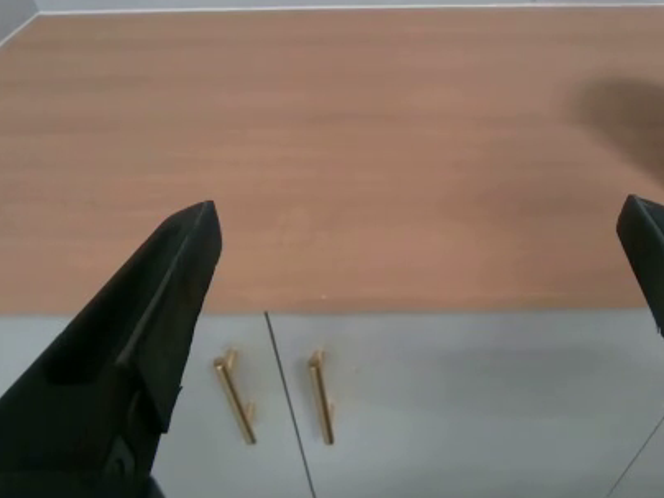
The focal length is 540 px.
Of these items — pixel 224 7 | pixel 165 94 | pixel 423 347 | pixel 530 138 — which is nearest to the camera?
pixel 423 347

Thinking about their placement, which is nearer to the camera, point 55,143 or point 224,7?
point 55,143

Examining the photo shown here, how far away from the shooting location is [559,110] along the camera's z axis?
59.1 cm

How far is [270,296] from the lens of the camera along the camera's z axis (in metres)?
0.41

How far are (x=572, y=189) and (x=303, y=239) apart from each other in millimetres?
255

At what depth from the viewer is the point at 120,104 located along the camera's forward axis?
644 millimetres

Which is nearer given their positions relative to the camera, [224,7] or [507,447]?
[507,447]

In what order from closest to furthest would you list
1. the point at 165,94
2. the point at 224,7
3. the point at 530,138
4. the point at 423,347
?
the point at 423,347, the point at 530,138, the point at 165,94, the point at 224,7

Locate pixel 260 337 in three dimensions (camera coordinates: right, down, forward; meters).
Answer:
(-0.057, 0.071, 0.441)

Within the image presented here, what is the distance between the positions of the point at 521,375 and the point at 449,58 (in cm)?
43.2

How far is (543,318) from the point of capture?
1.322 feet

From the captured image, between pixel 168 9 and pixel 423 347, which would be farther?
pixel 168 9

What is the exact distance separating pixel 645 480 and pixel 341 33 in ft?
2.52

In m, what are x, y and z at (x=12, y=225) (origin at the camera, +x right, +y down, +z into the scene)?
(-0.277, -0.020, 0.492)

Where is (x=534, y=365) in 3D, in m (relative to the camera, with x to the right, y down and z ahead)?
(0.184, 0.106, 0.472)

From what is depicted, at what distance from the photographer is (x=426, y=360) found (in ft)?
1.53

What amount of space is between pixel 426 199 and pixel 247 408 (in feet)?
0.88

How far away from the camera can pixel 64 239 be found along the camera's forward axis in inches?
18.66

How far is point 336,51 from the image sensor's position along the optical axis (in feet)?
2.40

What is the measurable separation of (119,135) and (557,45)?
0.59m

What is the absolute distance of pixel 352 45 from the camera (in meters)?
0.74

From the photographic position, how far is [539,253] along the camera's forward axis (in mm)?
423

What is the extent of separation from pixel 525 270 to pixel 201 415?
0.35 meters
